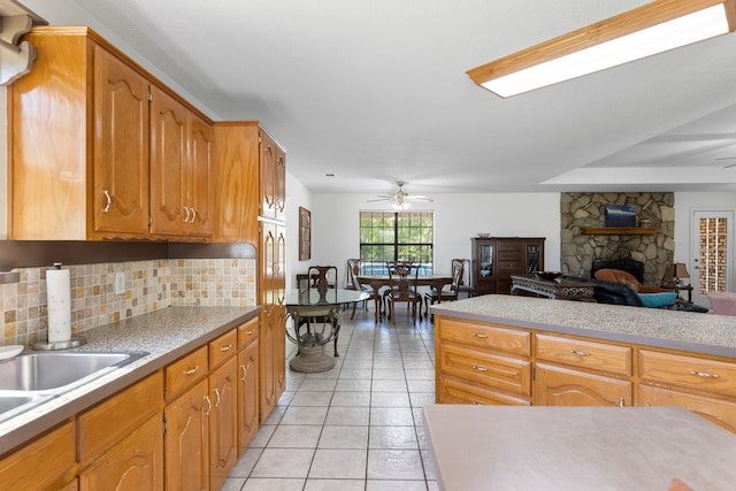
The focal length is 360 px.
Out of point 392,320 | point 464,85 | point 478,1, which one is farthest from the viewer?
point 392,320

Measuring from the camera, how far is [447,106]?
285cm

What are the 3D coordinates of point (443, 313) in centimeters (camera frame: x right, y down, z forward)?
(50, 45, 238)

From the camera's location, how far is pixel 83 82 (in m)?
1.32

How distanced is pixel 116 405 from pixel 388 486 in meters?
1.42

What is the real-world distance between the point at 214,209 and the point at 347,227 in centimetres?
518

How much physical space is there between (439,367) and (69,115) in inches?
91.1

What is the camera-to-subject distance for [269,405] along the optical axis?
2.62m

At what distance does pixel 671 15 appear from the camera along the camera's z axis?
116 centimetres

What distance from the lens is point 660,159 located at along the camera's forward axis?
5273mm

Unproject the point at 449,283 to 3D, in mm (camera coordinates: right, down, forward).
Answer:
(1291, 604, 5746)

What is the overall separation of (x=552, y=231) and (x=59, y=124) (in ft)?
25.4

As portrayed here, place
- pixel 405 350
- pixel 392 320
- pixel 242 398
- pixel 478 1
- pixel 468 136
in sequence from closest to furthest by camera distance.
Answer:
pixel 478 1 → pixel 242 398 → pixel 468 136 → pixel 405 350 → pixel 392 320

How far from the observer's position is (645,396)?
65.3 inches

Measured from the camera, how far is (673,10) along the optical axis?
1143mm

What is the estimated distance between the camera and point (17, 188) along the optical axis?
4.40 feet

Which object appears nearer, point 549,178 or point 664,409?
point 664,409

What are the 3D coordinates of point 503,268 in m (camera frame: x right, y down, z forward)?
(2.54, 0.43, 6.77)

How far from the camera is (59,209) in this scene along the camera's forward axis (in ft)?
4.38

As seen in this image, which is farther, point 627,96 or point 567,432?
point 627,96

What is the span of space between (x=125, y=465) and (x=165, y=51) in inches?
80.4

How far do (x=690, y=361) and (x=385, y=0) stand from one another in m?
2.07
